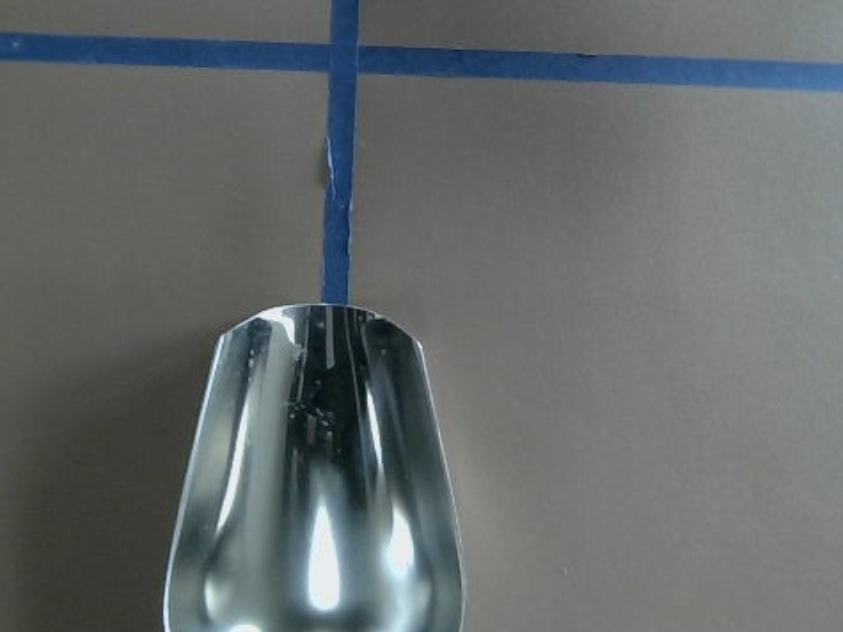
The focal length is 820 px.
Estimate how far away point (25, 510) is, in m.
0.306
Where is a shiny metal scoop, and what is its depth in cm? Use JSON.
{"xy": [316, 584], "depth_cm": 27.8}
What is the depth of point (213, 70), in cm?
30.1
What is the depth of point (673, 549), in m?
0.311
